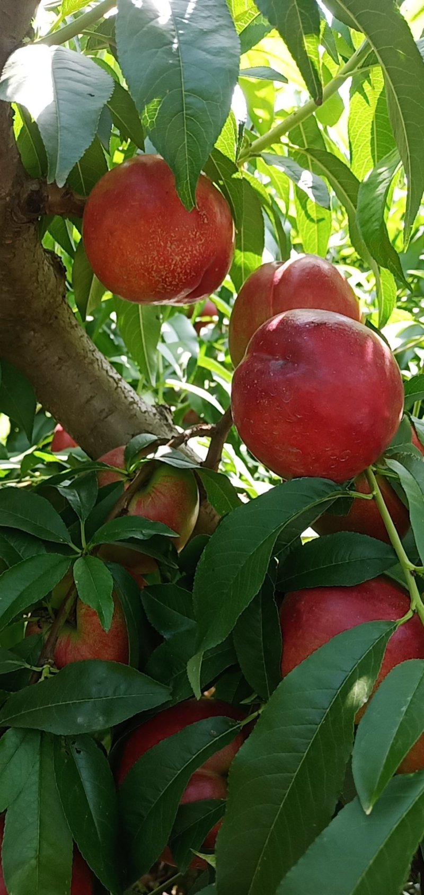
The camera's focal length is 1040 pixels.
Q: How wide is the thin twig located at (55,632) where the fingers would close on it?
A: Looks like 0.4 centimetres.
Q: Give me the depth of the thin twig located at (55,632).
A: Close to 49.9 centimetres.
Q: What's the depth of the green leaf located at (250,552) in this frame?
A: I'd estimate 43.9 centimetres.
